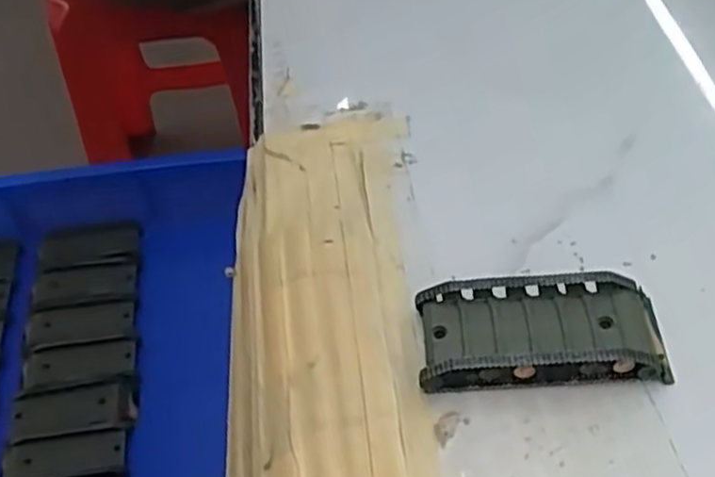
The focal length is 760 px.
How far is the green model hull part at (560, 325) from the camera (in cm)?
30.2
